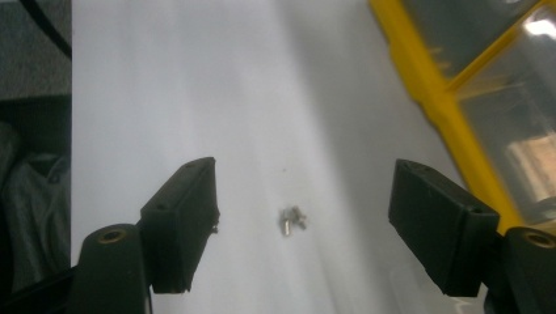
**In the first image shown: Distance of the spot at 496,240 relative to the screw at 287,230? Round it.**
14 cm

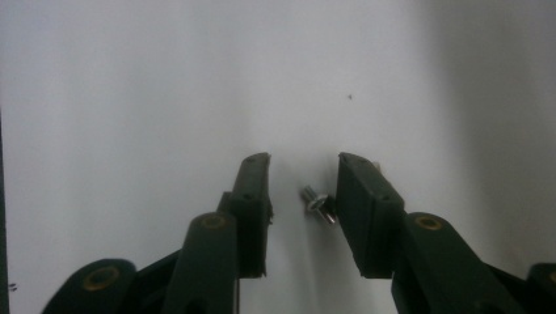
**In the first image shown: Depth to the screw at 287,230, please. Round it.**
19 cm

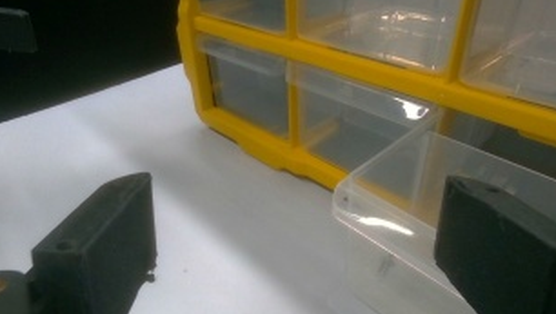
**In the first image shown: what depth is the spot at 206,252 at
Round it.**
18 cm

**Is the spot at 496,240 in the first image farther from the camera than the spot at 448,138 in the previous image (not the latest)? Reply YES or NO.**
NO

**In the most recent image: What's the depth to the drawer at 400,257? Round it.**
16 cm

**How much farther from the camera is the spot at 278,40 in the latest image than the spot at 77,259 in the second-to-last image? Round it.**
19 cm

